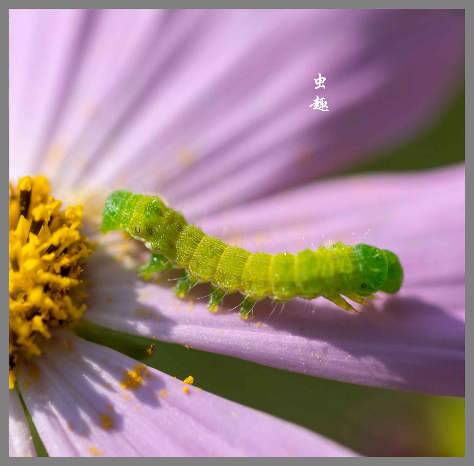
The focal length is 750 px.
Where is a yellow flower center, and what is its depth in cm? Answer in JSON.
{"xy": [42, 265], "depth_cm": 3.9}
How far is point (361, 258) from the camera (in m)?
0.040
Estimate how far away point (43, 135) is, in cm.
4.7
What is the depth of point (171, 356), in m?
0.042
